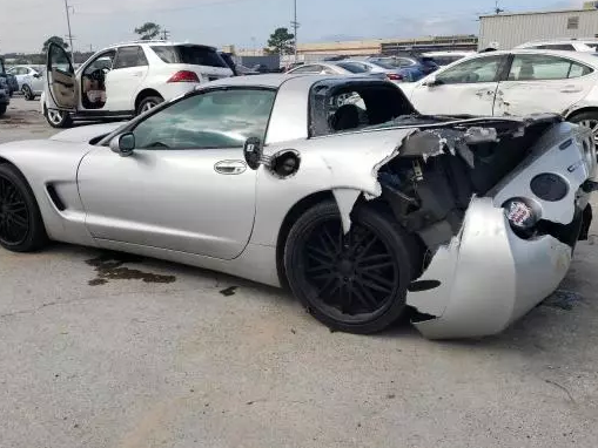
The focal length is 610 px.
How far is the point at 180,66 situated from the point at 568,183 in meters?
9.31

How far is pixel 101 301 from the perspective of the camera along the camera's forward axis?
389 centimetres

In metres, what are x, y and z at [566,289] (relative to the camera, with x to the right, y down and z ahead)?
(1.75, 0.43, 4.05)

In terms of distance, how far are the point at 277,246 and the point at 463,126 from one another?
1.23m

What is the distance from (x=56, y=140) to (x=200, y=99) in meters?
1.45

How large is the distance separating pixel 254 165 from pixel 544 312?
75.9 inches

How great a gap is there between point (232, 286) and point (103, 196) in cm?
109

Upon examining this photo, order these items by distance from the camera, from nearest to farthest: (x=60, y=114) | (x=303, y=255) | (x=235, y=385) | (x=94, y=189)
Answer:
(x=235, y=385) → (x=303, y=255) → (x=94, y=189) → (x=60, y=114)

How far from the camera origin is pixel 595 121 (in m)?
8.56

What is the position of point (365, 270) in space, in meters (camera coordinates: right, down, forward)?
(0.36, 0.25, 3.29)

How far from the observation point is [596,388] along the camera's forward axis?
2.87 metres

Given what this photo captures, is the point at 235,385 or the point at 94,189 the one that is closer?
the point at 235,385

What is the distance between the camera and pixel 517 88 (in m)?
8.86

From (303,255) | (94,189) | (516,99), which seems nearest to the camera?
(303,255)

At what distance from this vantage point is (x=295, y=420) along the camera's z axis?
262 cm

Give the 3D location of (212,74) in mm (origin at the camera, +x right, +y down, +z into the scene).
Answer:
(-1679, -2887, 11798)

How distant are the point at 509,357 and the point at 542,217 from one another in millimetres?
733

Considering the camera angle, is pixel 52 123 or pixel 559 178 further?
pixel 52 123

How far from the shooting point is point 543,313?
365cm

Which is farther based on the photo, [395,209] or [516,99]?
[516,99]

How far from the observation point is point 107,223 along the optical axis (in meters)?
4.23

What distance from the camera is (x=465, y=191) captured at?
3.39 m

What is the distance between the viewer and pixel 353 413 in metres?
2.67
